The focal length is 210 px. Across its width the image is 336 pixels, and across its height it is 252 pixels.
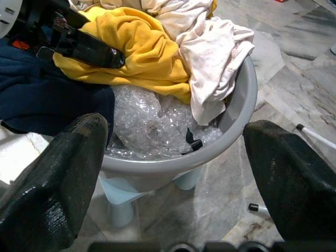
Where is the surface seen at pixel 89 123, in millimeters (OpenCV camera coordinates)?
(-30, 0, 84)

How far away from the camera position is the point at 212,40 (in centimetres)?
32.0

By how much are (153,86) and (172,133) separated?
2.49 inches

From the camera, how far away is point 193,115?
30.7 centimetres

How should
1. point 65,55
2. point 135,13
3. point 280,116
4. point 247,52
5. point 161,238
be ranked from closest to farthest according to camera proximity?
point 65,55
point 135,13
point 247,52
point 161,238
point 280,116

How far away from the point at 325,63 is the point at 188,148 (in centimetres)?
154.9

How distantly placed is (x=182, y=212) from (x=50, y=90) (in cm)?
70.2

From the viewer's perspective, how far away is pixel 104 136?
97mm

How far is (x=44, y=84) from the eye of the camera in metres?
0.219

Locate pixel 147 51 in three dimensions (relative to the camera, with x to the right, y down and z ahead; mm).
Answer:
(-23, -85, 249)

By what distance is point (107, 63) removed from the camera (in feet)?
0.790

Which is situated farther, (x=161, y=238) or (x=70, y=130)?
(x=161, y=238)

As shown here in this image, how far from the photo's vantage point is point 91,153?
3.17 inches

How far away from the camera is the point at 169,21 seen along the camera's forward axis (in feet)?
1.043

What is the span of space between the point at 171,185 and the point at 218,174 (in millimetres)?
207

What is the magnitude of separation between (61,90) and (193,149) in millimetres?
167

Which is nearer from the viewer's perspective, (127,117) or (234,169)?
(127,117)

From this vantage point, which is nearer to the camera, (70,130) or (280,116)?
(70,130)

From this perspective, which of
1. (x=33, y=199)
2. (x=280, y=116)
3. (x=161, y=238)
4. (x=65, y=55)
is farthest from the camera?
(x=280, y=116)

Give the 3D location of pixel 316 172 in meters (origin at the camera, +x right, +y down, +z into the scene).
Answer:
(0.043, 0.014, 0.060)

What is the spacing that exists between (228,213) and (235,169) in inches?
7.23

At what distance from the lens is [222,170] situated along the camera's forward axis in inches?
35.37

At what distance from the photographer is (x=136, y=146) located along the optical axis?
0.231 metres
